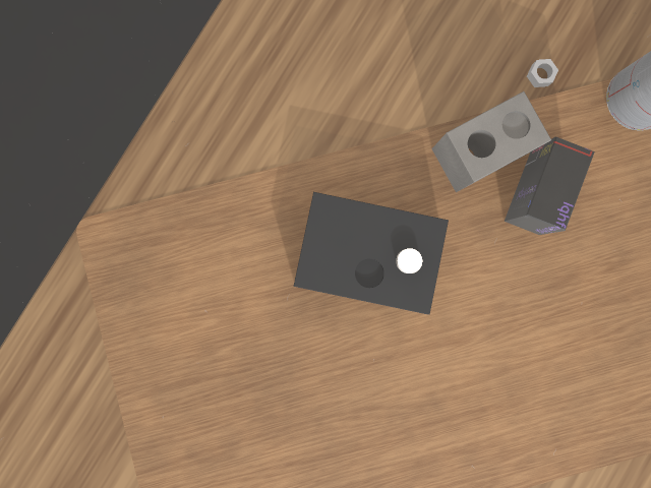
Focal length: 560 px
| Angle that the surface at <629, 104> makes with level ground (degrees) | 90 deg |
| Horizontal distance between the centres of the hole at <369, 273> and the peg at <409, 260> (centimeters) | 3.0cm |
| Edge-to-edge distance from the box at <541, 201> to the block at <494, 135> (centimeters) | 0.3cm |
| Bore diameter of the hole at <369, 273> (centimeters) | 2.2cm |
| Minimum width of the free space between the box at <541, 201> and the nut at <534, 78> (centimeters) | 5.3cm |
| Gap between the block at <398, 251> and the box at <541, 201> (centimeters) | 5.2cm |
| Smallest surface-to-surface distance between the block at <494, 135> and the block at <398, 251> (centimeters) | 2.8cm |
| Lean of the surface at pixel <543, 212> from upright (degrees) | 90 deg |
